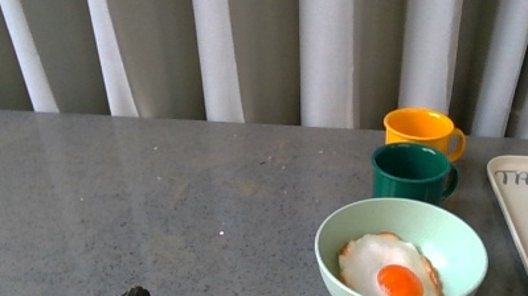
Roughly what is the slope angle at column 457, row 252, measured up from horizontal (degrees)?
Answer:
69 degrees
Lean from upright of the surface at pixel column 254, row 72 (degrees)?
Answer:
4 degrees
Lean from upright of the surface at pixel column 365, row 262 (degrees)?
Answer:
83 degrees
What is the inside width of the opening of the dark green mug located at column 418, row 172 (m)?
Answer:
0.068 m
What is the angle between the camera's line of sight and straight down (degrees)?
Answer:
63 degrees
